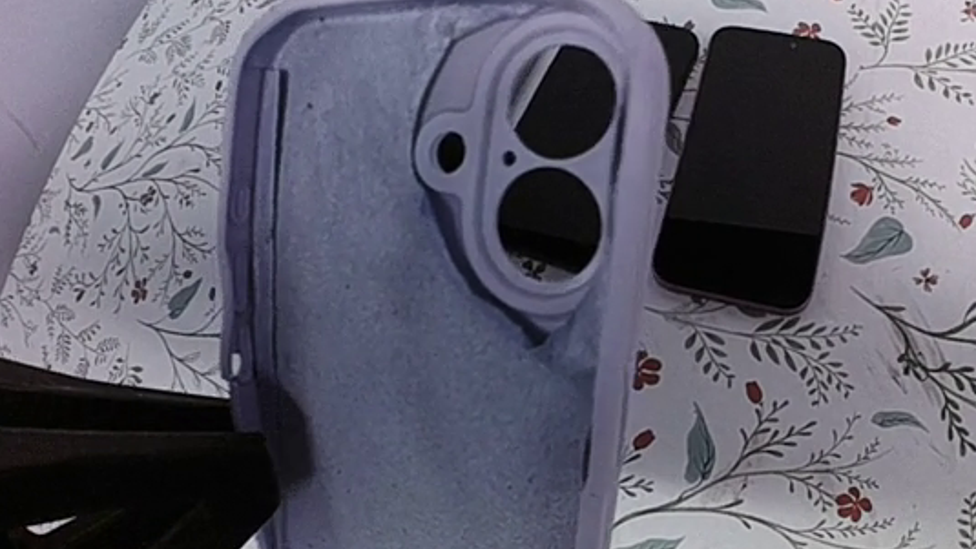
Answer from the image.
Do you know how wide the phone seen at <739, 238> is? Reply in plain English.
The phone seen at <739, 238>: about 2.7 inches.
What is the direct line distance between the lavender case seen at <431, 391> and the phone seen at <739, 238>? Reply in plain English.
About 7.6 inches, straight-line.
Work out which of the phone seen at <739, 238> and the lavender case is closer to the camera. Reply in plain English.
Should be the lavender case.
